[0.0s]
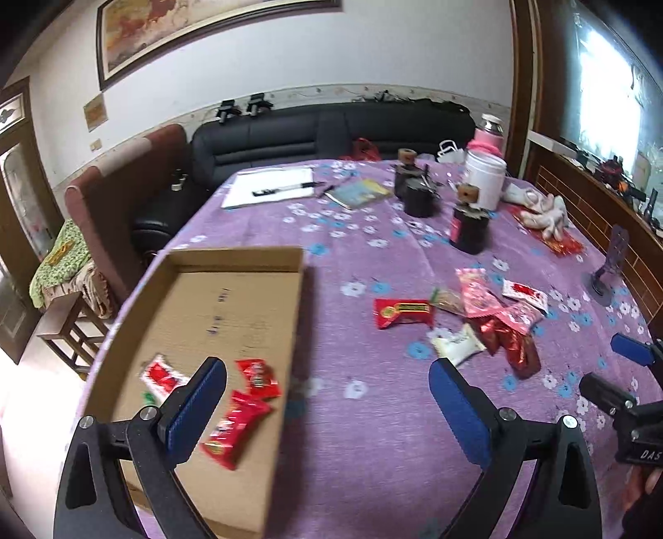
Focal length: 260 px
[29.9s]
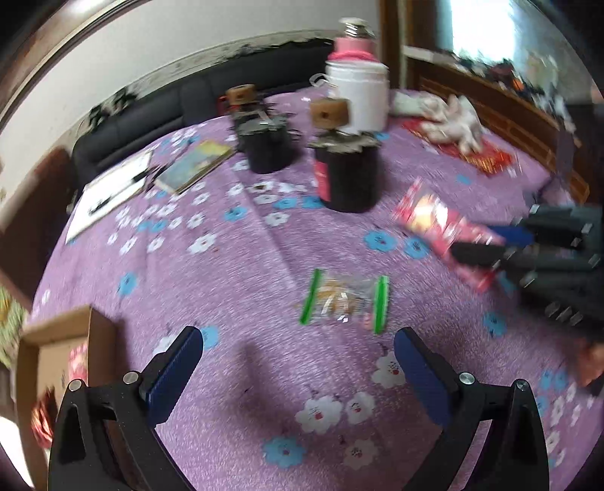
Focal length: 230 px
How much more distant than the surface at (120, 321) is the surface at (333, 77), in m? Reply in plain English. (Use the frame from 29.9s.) The front-to-back separation from the surface at (120, 321) back to the surface at (333, 77) is 0.077 m.
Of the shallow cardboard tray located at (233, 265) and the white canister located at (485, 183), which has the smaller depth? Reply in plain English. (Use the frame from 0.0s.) Looking at the shallow cardboard tray located at (233, 265) and the white canister located at (485, 183), what sits nearer the lens is the shallow cardboard tray.
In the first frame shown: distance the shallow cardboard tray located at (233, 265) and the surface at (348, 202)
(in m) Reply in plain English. The direct distance between the shallow cardboard tray located at (233, 265) and the surface at (348, 202) works out to 0.243 m.
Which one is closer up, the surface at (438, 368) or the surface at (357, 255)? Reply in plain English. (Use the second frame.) In the depth comparison of the surface at (438, 368) and the surface at (357, 255), the closer one is the surface at (438, 368).
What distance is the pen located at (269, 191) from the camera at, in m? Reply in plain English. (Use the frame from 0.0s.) The range from the camera to the pen located at (269, 191) is 0.498 m.
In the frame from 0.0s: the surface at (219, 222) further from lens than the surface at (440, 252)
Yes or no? yes
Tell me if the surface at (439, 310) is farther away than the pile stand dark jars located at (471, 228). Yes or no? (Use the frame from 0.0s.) no
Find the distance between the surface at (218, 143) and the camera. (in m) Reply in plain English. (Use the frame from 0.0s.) From the look of it, the surface at (218, 143) is 1.245 m from the camera.
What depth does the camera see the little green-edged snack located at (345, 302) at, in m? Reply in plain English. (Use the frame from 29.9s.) Relative to the camera, the little green-edged snack located at (345, 302) sits at a depth of 0.150 m.
